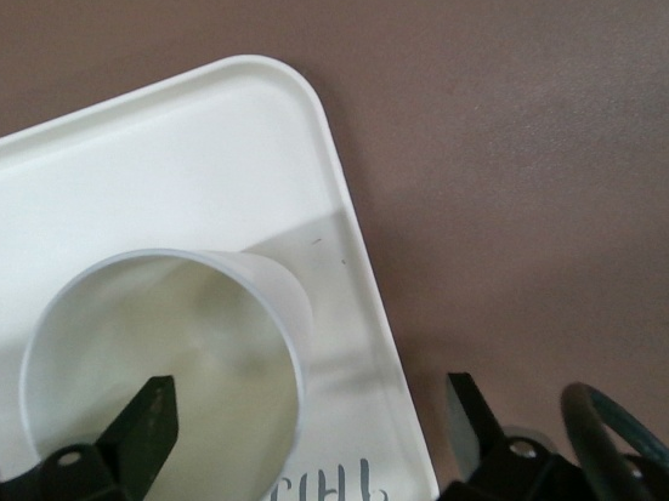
### Camera's-eye view: which sideways move, left or right, would risk hitting the cup? Format: JSON
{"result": "left"}

### If the goal is to get the cup nearer the photo's vertical midline, should I tap its right or left side? Format: JSON
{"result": "left"}

